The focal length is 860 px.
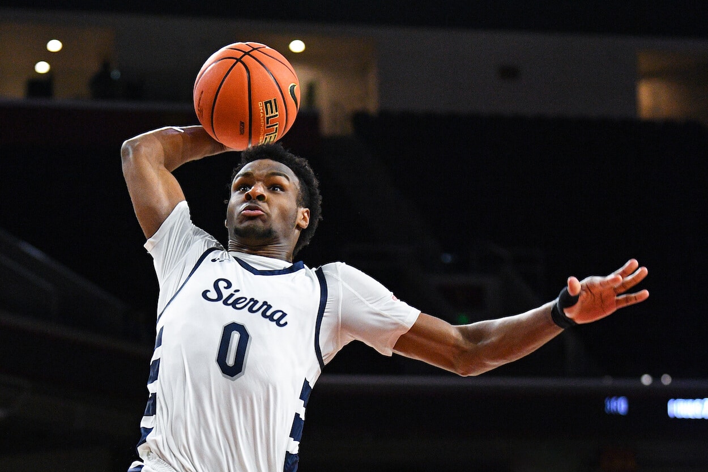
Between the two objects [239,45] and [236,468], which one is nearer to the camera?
[236,468]

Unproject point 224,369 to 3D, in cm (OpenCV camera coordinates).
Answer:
(-38, 39, 250)

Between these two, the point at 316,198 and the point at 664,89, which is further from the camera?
the point at 664,89

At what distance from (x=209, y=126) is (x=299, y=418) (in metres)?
1.22

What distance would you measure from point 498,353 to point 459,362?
0.13 meters

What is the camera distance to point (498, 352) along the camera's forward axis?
263 cm

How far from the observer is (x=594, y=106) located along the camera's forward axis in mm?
16250

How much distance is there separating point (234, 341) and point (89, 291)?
6181 millimetres

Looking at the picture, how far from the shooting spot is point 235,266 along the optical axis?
2762 mm

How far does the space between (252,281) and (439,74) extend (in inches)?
545

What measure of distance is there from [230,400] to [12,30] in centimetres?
1373

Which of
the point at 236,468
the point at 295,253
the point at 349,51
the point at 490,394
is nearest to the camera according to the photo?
the point at 236,468

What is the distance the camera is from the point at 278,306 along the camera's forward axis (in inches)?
105

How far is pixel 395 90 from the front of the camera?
15.9 m

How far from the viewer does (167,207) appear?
2.91 metres

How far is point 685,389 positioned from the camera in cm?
839

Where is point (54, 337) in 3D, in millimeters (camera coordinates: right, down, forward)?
(-2607, 886, 7434)

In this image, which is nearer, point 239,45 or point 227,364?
point 227,364

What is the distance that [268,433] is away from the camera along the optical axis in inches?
98.1

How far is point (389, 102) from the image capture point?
15.9 metres

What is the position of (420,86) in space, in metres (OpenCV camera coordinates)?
(1.25, -2.79, 16.02)

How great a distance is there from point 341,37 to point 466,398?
907 centimetres

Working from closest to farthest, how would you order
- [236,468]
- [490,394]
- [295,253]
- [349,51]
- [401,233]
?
[236,468]
[295,253]
[490,394]
[401,233]
[349,51]
